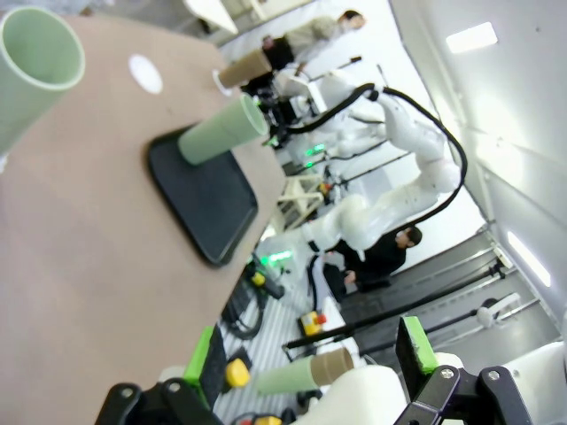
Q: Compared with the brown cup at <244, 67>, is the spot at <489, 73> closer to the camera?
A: no
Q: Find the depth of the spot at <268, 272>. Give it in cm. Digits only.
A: 104.5
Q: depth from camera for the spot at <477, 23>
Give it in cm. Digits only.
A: 207.1
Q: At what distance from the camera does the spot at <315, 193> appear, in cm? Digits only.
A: 200.9
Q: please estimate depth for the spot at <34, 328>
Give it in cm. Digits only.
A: 22.7
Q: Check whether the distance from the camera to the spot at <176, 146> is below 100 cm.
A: yes
